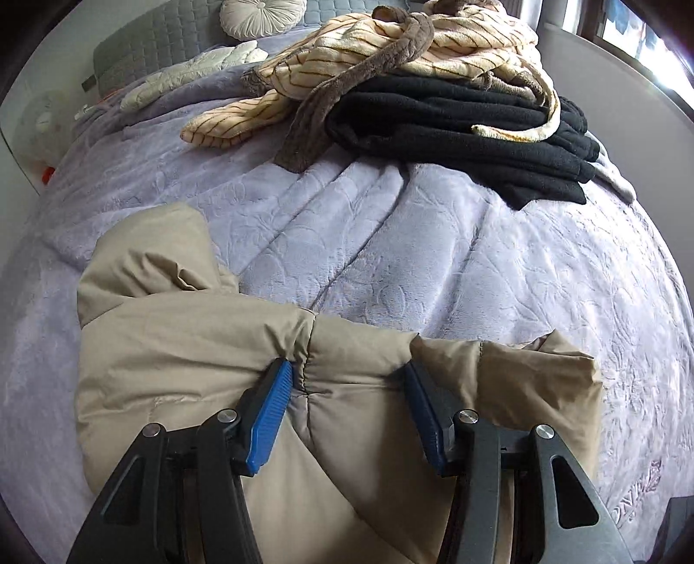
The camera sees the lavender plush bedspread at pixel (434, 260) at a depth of 19.9 cm.
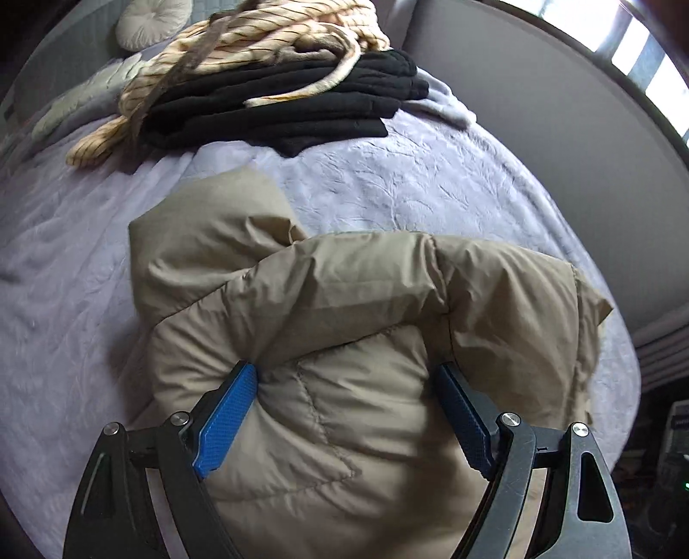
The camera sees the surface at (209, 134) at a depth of 25.3 cm.
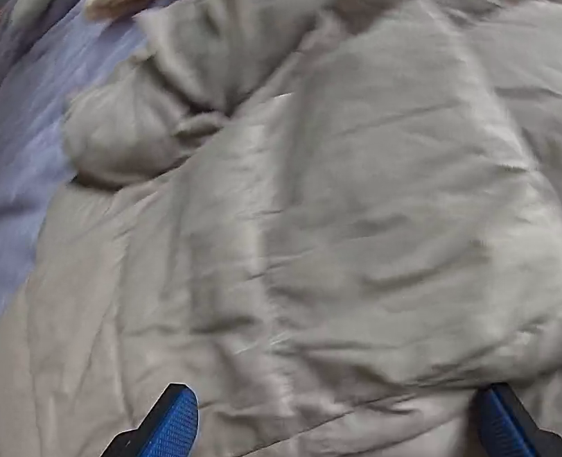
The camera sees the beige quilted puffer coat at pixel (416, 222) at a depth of 11.4 cm.
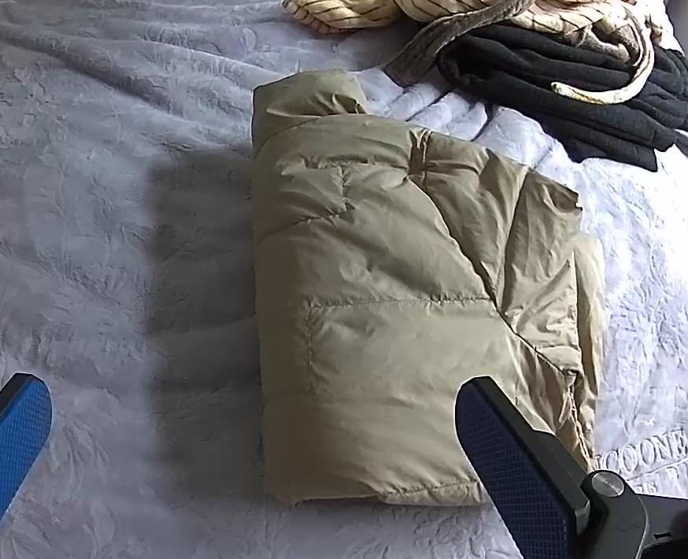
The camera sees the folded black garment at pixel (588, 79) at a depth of 56.1 cm.
